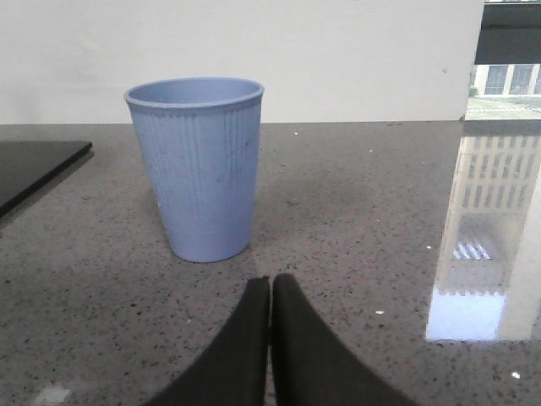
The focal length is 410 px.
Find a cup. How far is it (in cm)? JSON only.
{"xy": [201, 166], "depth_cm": 23.3}
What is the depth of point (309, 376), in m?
0.068
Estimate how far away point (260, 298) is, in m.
0.098
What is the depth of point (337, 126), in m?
0.546
